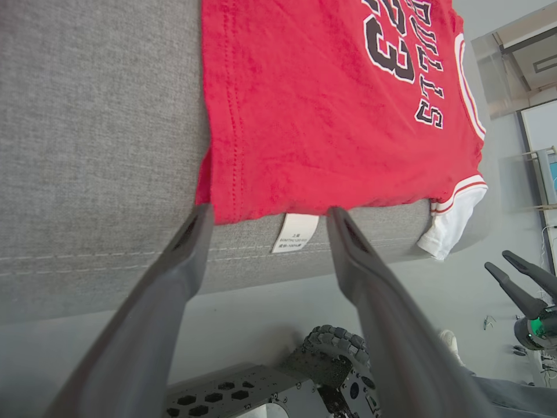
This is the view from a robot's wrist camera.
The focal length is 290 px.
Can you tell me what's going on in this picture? A gripper's two dark fingers reach toward the edge of a red jersey with white-trimmed sleeves lying on a grey fabric surface, with other robotic equipment visible nearby.
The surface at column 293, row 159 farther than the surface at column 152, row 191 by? That's about 49 mm.
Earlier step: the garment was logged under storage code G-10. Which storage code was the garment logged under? The garment was logged under storage code G-10.
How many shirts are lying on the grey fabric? There is one shirt.
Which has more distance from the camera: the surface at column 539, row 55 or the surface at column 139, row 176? The surface at column 539, row 55 is more distant.
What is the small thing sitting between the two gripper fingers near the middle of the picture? It is a white label with small printed text on it.
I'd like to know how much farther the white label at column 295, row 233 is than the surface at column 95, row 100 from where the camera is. About 83 mm further away.
